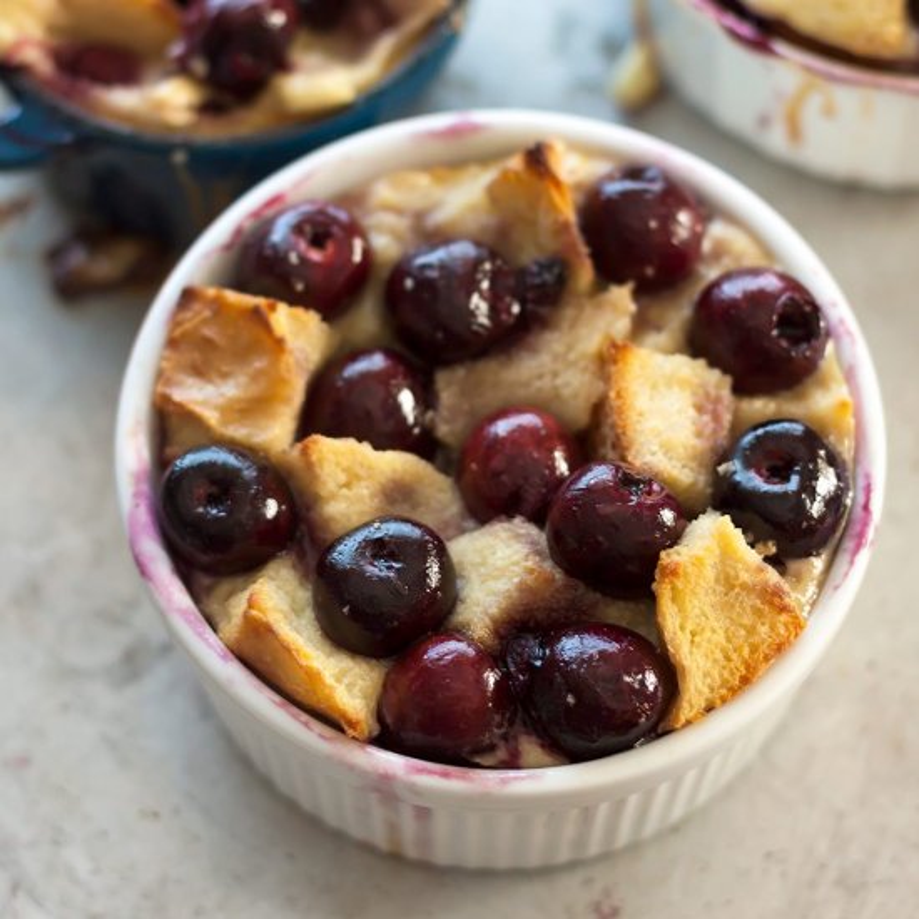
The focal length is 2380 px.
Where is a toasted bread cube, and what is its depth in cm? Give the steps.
Position in the image: (719, 615)
Edges: (714, 707), (726, 517)
Span in pixels = sqrt((726 - 714)^2 + (707 - 517)^2) = 190 px
Actual span: about 2.5 cm
Distance = focal length * actual span / span in pixels = 2380 * 2.5 / 190 = 31.3 cm
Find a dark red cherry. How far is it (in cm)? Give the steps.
Position in the image: (590, 687)
Edges: (508, 669), (667, 704)
Span in pixels = sqrt((667 - 508)^2 + (704 - 669)^2) = 163 px
Actual span: about 2.1 cm
Distance = focal length * actual span / span in pixels = 2380 * 2.1 / 163 = 30.7 cm
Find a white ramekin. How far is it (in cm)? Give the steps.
Position in the image: (463, 792)
Edges: (456, 117), (510, 866)
Span in pixels = sqrt((510 - 456)^2 + (866 - 117)^2) = 751 px
Actual span: about 10.5 cm
Distance = focal length * actual span / span in pixels = 2380 * 10.5 / 751 = 33.3 cm
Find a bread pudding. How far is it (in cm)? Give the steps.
Position in the image: (507, 456)
Edges: (161, 451), (847, 467)
Span in pixels = sqrt((847 - 161)^2 + (467 - 451)^2) = 686 px
Actual span: about 9.6 cm
Distance = focal length * actual span / span in pixels = 2380 * 9.6 / 686 = 33.3 cm
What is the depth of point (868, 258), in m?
0.420
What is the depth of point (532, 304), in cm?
34.9
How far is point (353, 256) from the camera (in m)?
0.349
